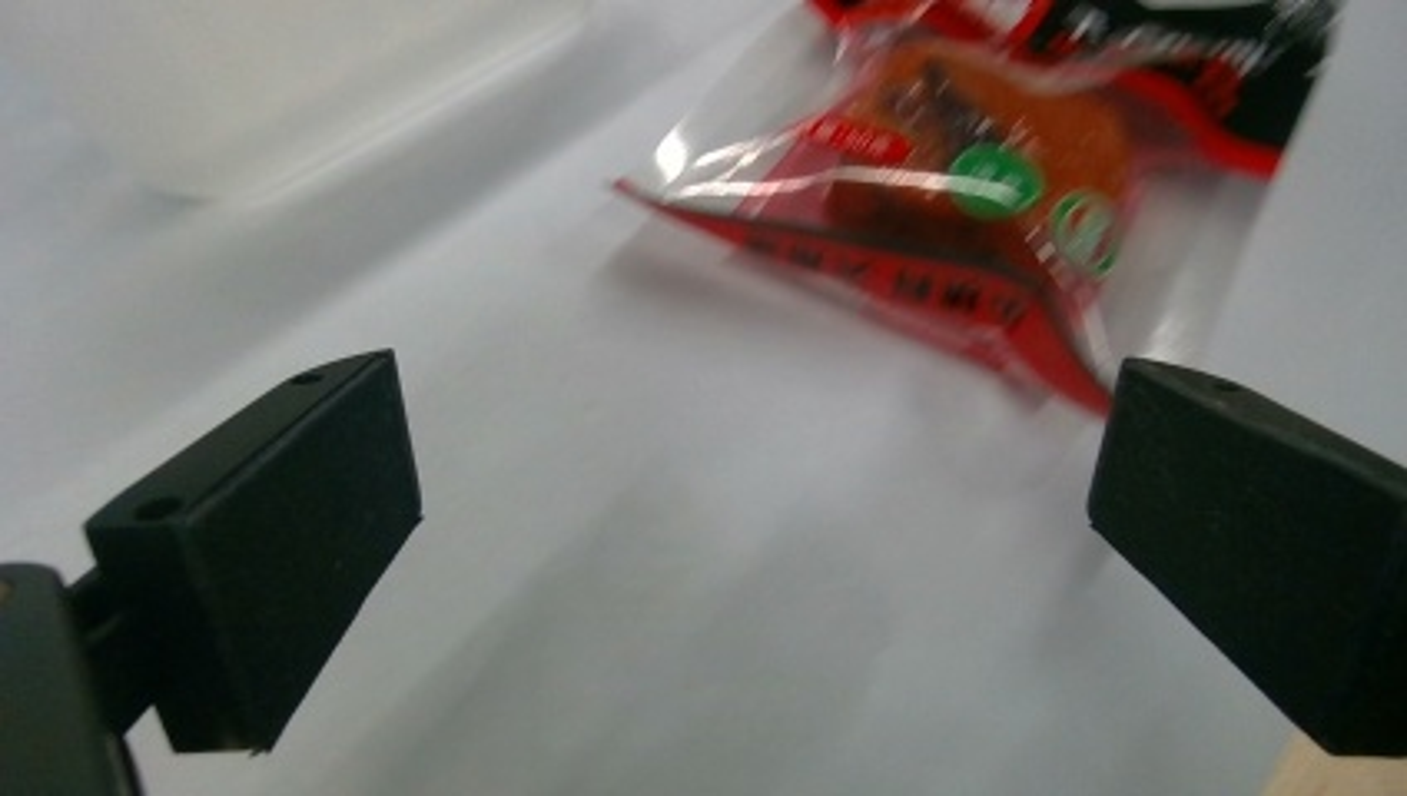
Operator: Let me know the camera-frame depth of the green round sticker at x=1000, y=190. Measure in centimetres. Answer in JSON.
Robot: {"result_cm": 13.5}
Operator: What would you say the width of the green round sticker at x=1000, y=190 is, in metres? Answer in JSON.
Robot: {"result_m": 0.016}
